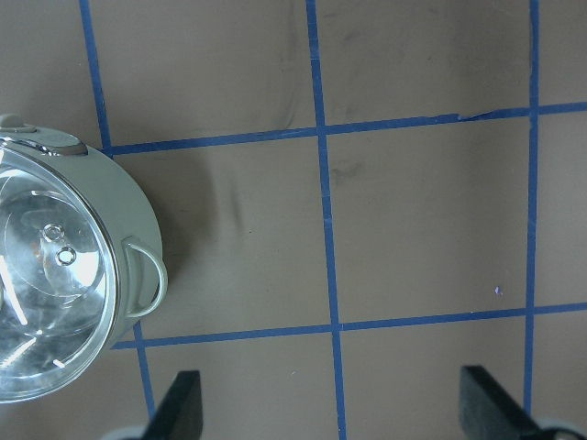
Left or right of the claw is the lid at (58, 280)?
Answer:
Left
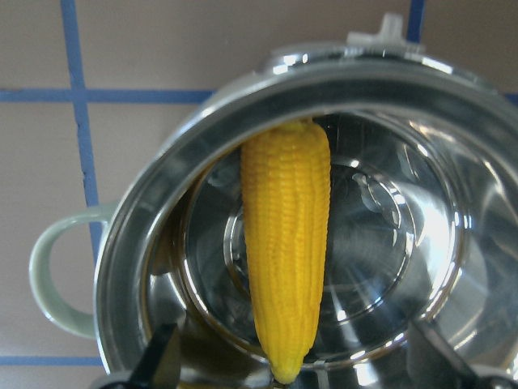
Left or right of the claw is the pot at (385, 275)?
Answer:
Right
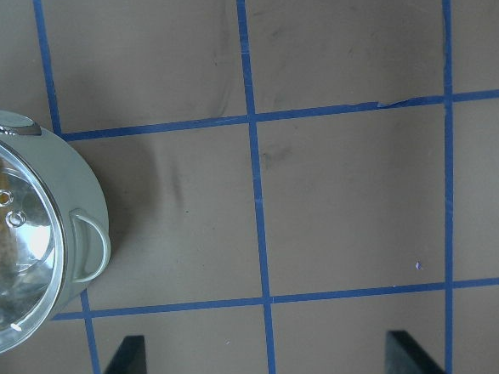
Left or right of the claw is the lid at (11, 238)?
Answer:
Left
